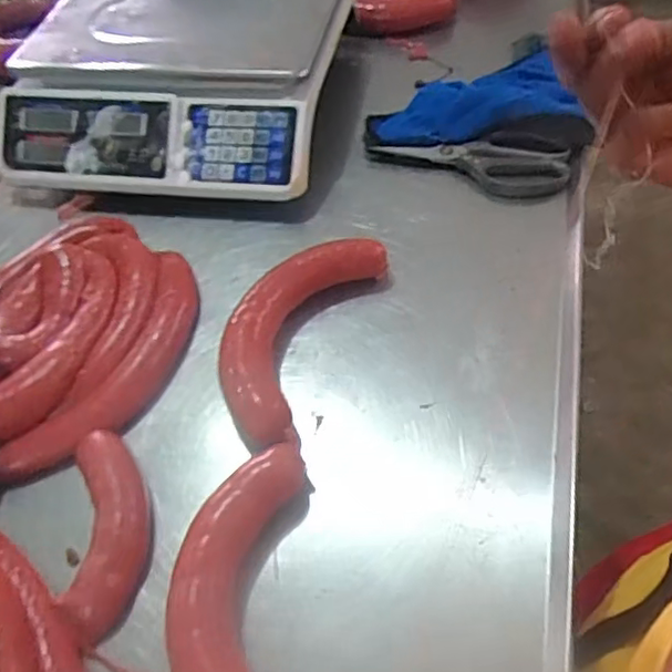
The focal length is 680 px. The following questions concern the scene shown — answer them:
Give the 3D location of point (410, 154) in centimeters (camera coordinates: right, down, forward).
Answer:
(7.9, -19.0, 71.7)

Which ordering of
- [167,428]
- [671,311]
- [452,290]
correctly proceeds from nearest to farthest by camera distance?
1. [167,428]
2. [452,290]
3. [671,311]

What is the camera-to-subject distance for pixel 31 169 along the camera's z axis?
712 mm

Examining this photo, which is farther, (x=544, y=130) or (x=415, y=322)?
(x=544, y=130)

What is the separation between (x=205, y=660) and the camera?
15.76 inches

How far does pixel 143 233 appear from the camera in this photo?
2.228 ft

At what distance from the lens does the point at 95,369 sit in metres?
0.563

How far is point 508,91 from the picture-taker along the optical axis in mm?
708

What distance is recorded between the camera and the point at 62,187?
2.351ft

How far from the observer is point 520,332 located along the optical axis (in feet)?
1.870

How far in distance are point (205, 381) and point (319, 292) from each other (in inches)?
4.95

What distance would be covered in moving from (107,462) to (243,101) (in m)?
0.376

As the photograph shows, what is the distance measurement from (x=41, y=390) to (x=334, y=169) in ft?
1.794

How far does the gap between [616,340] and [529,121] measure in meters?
0.949

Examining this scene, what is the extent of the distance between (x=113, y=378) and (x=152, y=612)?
0.636 feet

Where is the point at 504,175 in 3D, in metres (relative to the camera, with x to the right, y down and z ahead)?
(0.172, -0.163, 0.688)

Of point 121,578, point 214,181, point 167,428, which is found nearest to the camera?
point 121,578

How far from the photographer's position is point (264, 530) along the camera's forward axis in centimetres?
46.2

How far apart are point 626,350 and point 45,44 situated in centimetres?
126.2

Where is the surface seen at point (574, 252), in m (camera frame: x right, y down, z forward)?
(0.216, -0.075, 0.606)

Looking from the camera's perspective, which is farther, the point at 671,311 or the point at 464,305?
the point at 671,311

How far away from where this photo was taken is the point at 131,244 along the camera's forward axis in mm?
653

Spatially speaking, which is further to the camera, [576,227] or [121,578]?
[576,227]
